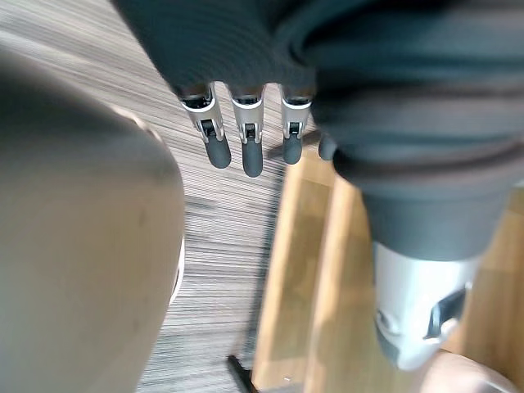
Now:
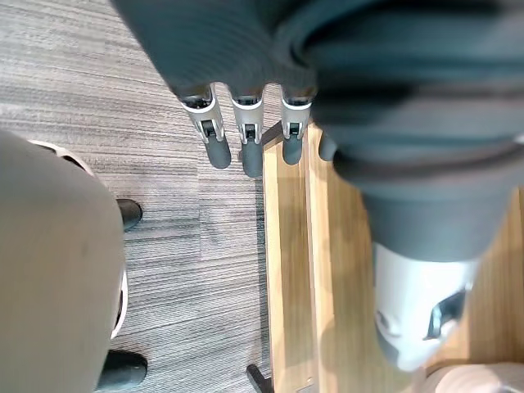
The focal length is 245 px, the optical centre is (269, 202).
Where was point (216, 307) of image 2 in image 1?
[211, 290]
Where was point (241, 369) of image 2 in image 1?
[221, 358]
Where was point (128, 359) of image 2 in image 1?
hidden
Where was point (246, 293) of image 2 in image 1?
[243, 283]
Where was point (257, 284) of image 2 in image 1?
[255, 277]
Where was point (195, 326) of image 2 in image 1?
[187, 304]
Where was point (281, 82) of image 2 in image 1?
on the gripper
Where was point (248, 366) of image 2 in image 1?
[229, 356]
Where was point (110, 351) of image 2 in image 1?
hidden
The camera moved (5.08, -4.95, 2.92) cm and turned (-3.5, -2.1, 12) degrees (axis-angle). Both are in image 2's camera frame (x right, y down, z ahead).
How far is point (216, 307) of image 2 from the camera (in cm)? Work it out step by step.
Match in image 1: (211, 290)
Lens distortion: small
With the camera's turn undone = (211, 290) rotated by (3.5, 2.1, -12) degrees = (239, 282)
Parallax in y = 282 - 307 = -25 px
Pixels from centre = 282 - 202 = 80 px
Depth = (focal length * move down - pixels from centre * move ahead) / parallax = (245 * (-4.95) - 80 * 2.92) / (-25) = (-1212.75 - 233.6) / (-25) = -1446.35 / (-25) = 57.9 cm
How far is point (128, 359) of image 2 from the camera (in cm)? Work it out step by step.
Match in image 1: hidden, so can't triangulate
Depth ~ 48.0 cm
